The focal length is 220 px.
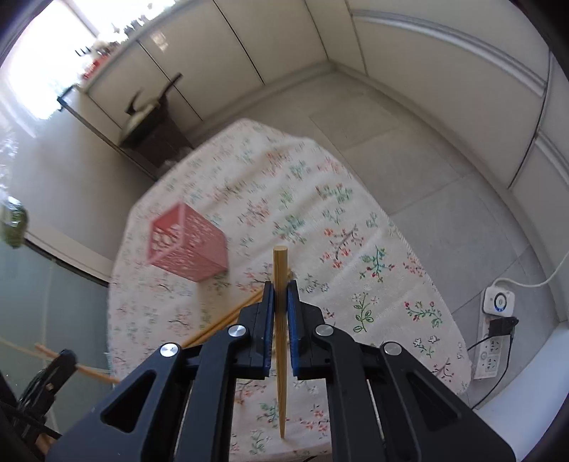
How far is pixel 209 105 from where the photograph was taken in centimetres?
101.2

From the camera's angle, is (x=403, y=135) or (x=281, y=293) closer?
(x=281, y=293)

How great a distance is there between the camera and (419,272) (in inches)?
8.75

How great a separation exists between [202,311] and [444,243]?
547 millimetres

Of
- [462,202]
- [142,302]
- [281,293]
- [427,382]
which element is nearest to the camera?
[427,382]

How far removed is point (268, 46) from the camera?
81.1 centimetres

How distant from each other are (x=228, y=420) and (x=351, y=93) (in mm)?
1122

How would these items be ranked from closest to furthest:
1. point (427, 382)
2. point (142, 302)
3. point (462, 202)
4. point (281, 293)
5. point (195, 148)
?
point (427, 382), point (281, 293), point (142, 302), point (462, 202), point (195, 148)

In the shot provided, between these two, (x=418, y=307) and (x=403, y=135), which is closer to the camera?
(x=418, y=307)

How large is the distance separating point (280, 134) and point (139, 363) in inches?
22.07

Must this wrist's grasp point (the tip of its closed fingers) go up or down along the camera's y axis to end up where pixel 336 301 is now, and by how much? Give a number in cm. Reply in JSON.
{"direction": "down", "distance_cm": 3.9}

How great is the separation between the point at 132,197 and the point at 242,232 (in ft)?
2.834

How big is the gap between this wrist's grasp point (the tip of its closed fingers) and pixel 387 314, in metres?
0.147

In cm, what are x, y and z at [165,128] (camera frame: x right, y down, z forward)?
(-52.8, -48.9, 82.2)

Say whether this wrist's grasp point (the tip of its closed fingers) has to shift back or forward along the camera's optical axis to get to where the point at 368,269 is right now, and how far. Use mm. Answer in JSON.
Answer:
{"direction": "forward", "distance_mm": 108}

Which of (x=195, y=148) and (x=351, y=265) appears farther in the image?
(x=195, y=148)

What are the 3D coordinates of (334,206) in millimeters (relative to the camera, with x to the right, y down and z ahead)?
(74, -39, 293)

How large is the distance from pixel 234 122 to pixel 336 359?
123.6cm

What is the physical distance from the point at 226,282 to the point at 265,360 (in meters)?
0.254

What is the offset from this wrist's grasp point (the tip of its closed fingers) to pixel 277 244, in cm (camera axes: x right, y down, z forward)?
(-0.6, -2.3, 17.3)

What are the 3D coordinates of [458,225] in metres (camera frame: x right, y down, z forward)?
(0.461, -0.026, 0.432)

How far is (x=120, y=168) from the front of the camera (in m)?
0.828

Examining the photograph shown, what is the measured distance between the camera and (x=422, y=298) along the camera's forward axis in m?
0.197

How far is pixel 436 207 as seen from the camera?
1.572 feet

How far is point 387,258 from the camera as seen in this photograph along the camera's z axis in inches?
9.18

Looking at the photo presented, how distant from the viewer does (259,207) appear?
1.139ft

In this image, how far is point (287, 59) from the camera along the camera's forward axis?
2.952ft
